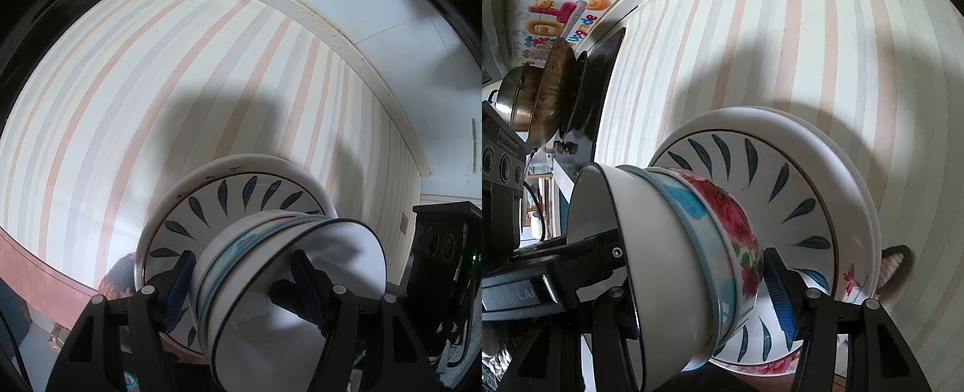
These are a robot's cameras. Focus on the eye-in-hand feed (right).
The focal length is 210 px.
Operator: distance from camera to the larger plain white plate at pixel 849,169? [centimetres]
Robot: Looks like 9.3 centimetres.
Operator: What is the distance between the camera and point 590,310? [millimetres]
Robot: Its depth is about 71 millimetres.
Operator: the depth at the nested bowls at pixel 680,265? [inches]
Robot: About 3.0 inches from the camera.
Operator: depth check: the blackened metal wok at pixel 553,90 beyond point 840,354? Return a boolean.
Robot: True
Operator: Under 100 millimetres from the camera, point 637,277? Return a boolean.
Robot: True
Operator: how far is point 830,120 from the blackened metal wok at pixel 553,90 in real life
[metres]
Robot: Straight line: 0.450 metres.
